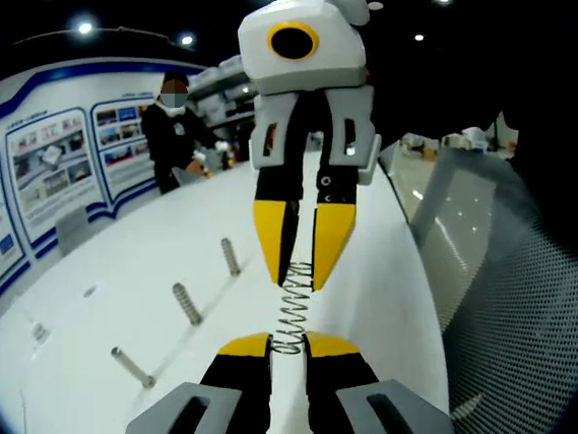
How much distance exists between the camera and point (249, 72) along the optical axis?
0.115 m

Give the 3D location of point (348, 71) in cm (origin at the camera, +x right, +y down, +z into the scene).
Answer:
(3.6, -8.8, 10.5)

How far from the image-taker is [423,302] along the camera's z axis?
19.3cm

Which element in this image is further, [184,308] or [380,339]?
[184,308]

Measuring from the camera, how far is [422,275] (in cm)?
23.0

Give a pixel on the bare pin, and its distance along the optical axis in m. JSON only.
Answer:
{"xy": [131, 367], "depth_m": 0.120}

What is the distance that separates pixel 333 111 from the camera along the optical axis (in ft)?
0.400

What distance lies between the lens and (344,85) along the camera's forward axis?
0.118 metres

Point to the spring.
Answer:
[292, 308]

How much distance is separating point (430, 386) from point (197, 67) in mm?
3993

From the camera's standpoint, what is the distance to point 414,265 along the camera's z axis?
25.2 centimetres

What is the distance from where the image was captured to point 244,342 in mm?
86

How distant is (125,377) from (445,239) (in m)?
0.461

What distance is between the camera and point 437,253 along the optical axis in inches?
10.43

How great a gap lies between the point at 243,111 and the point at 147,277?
2.431 metres

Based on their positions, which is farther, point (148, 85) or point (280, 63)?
point (148, 85)

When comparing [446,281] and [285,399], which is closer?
[285,399]

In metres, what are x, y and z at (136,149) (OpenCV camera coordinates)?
(-1.714, -0.801, 1.916)

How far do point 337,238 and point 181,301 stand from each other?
0.190 m
